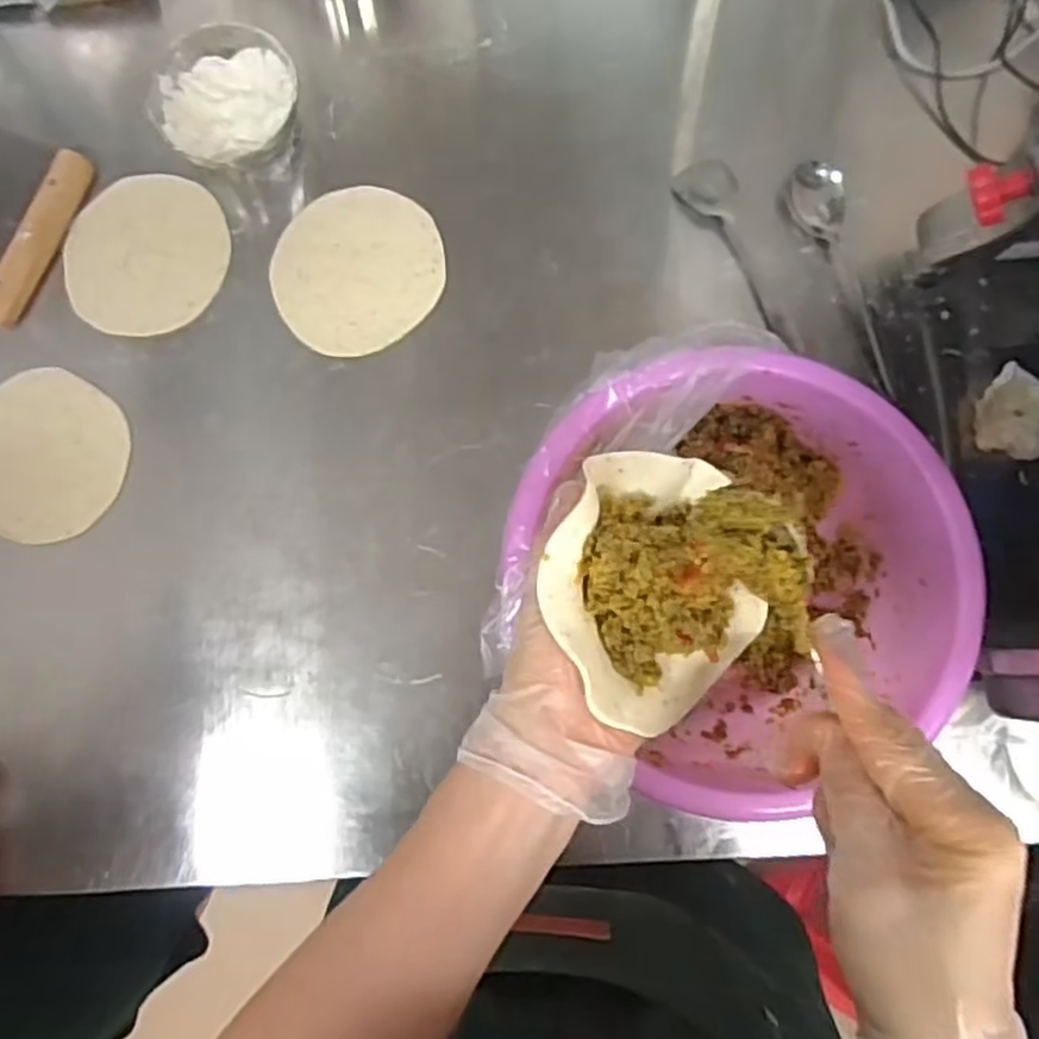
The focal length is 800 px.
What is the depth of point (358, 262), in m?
0.62
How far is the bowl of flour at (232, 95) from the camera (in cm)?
62.5
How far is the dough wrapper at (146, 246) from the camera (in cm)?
64.2
